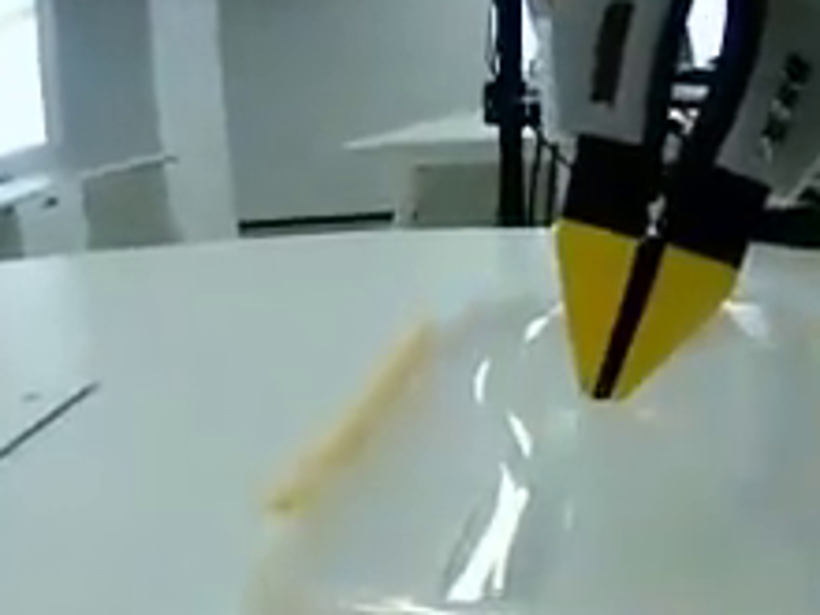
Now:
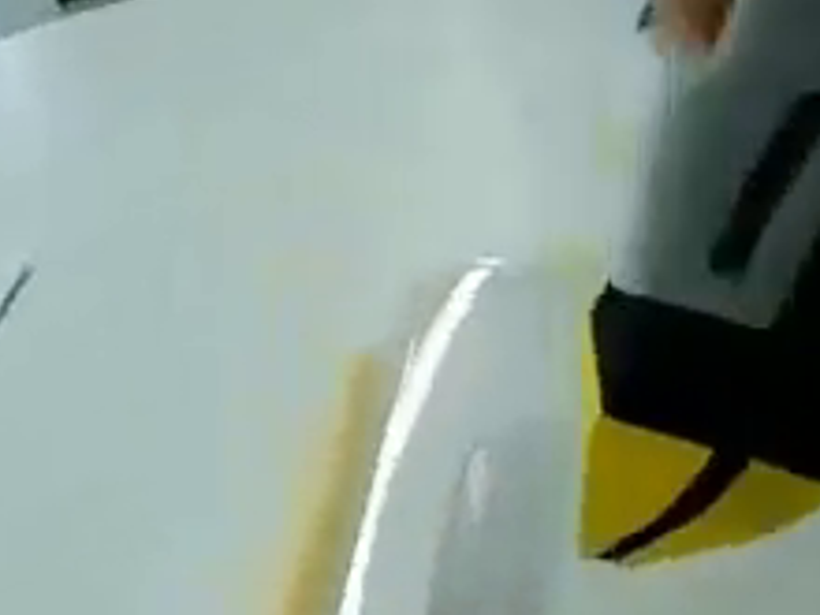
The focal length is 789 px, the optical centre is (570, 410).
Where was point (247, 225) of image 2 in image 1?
[299, 393]
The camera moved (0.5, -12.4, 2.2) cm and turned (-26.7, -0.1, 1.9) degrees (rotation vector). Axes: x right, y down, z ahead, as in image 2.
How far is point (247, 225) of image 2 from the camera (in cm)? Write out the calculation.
Same point in image 1: (299, 393)
Lens distortion: too large to triangulate
Depth by eye ≈ 42.9 cm
